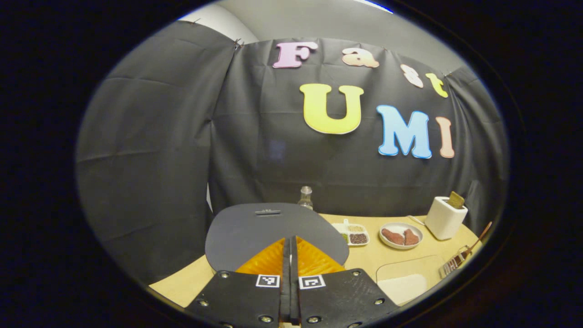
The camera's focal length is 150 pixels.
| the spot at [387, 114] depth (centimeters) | 63.4 |
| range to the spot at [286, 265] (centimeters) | 9.4 |
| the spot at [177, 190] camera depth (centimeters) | 58.8 |
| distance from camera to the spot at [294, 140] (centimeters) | 74.0 |
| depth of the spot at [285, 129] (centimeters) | 74.5 |
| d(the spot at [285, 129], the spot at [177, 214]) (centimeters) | 80.2 |
